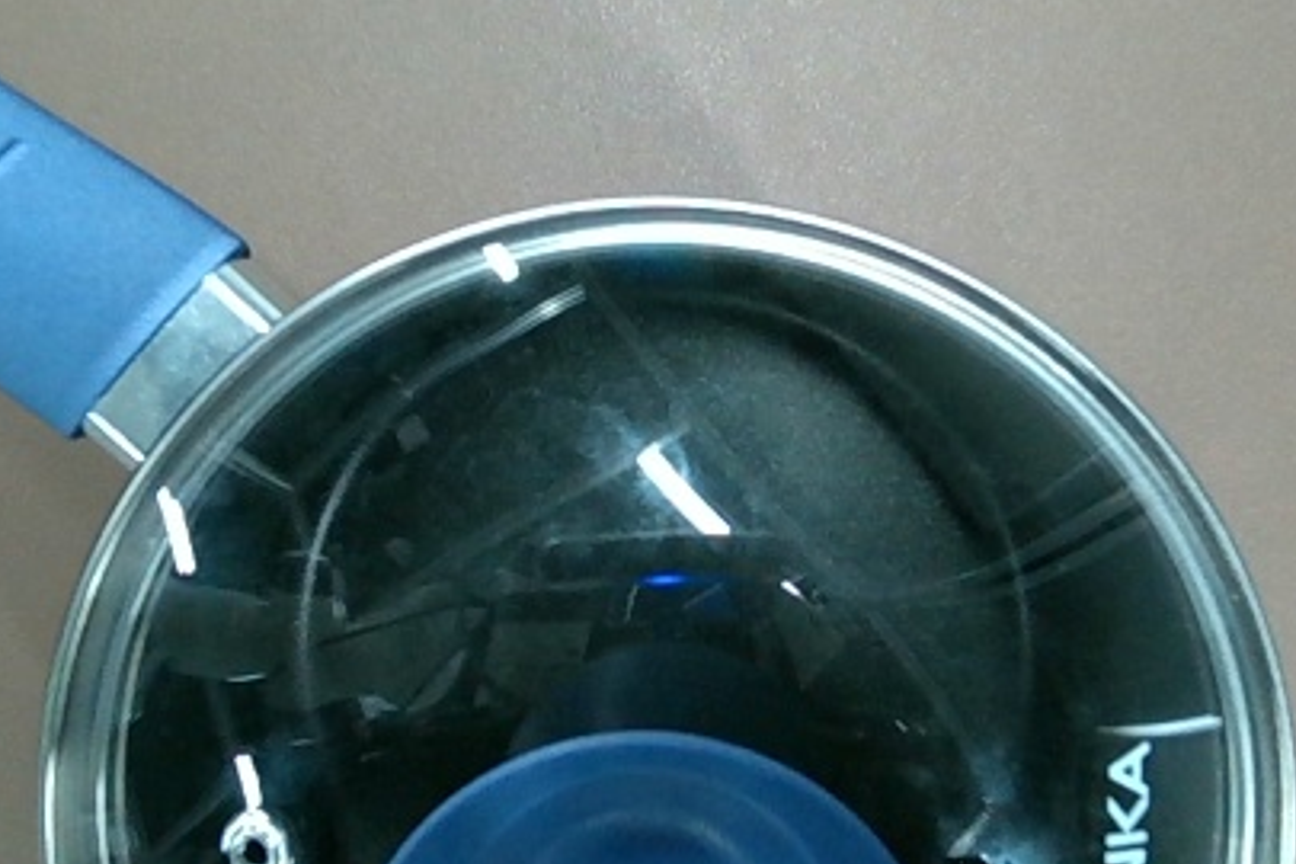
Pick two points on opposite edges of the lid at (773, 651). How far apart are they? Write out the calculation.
Actual size ≈ 16.5 cm
Opposite edges: (49, 733), (1251, 598)
Size in pixels = √((1251 - 49)² + (733 - 598)²) = 1210 px
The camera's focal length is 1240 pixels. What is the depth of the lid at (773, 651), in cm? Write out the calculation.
Distance = focal length · actual size / size in pixels = 1240 · 16.5 / 1210 = 16.9 cm
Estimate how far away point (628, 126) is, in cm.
24.6
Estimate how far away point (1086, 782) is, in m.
0.174
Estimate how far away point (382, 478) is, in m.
0.181
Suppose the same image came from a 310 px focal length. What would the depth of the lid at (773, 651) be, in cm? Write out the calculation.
Distance = focal length · actual size / size in pixels = 310 · 16.5 / 1210 = 4.2 cm
